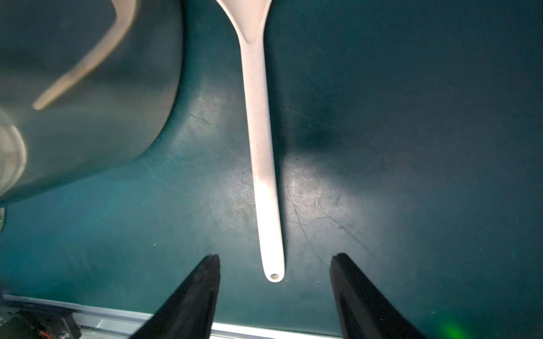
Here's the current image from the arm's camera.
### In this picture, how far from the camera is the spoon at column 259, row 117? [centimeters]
14.5 centimeters.

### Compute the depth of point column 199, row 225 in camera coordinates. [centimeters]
19.3 centimeters.

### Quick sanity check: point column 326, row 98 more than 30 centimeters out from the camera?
No.

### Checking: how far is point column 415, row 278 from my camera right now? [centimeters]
15.2 centimeters.

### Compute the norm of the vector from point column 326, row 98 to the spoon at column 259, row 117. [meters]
0.051 meters.

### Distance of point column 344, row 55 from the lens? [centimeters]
13.0 centimeters.

